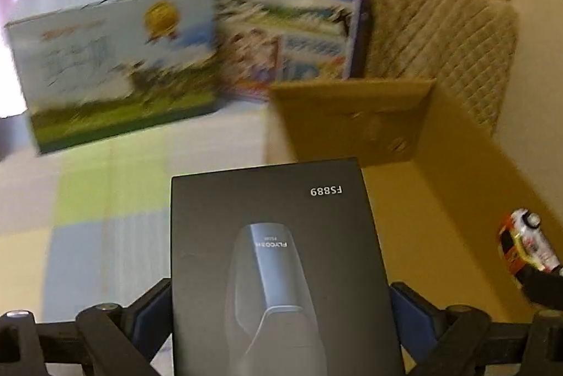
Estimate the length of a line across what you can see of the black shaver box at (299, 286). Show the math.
True span ≈ 7.3 cm
Opposite edges: (173, 295), (386, 281)
Span in the image = √((386 - 173)² + (295 - 281)²) = 213 px
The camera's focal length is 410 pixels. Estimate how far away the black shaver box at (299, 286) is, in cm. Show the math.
Depth = focal length × true span / span in the image = 410 × 7.3 / 213 = 14.1 cm
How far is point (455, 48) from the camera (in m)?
0.73
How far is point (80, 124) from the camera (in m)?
0.51
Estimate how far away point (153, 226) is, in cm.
43.7
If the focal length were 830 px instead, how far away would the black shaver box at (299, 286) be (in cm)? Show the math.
Depth = focal length × true span / span in the image = 830 × 7.3 / 213 = 28.4 cm
